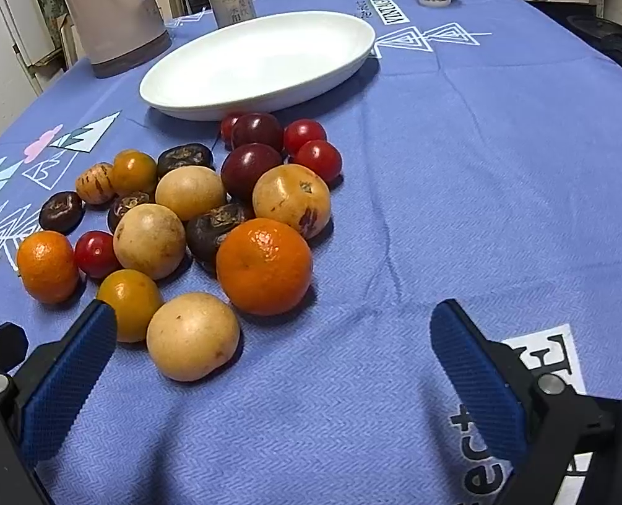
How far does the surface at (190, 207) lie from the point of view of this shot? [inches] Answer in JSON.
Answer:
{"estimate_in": 8.8}
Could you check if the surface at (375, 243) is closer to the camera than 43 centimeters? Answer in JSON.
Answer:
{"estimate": true}
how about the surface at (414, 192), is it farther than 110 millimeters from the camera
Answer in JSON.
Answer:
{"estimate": true}
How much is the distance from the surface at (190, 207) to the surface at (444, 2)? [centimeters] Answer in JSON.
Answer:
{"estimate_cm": 51.3}
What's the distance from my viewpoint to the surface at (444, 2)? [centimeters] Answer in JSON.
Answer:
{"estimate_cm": 46.7}
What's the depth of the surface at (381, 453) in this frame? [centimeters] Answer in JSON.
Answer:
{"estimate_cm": 13.4}
